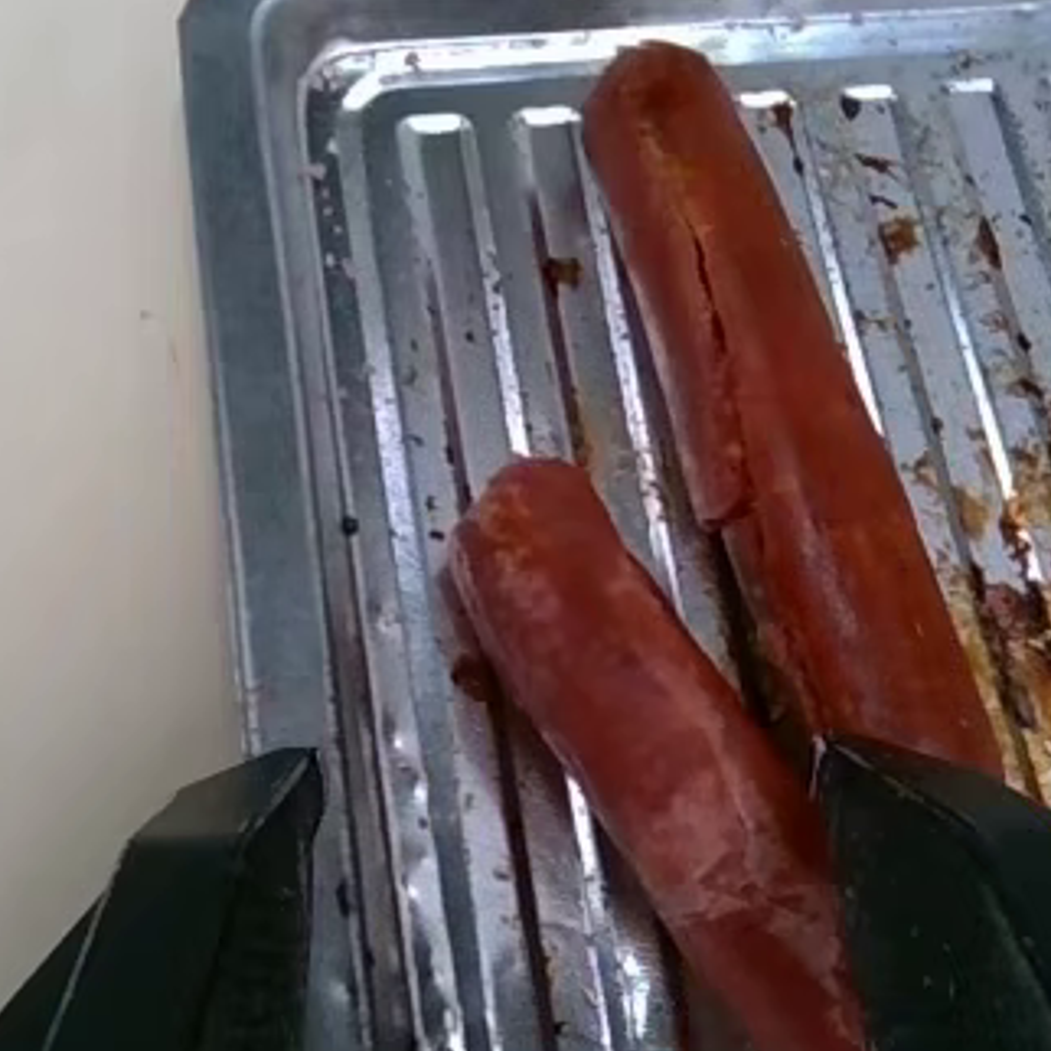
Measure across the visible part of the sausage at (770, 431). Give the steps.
Actual span ≈ 1.8 cm
Opposite edges: (684, 468), (855, 395)
Span in the image = √((855 − 684)² + (468 − 395)²) = 186 px
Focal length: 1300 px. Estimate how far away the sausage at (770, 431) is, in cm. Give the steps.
Distance from the camera = focal length × actual span ÷ span in the image = 1300 × 1.8 ÷ 186 = 12.6 cm
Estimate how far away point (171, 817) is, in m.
0.09
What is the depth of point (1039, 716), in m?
0.13
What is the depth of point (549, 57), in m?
0.15
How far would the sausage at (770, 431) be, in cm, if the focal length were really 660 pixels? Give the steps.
Distance from the camera = focal length × actual span ÷ span in the image = 660 × 1.8 ÷ 186 = 6.4 cm
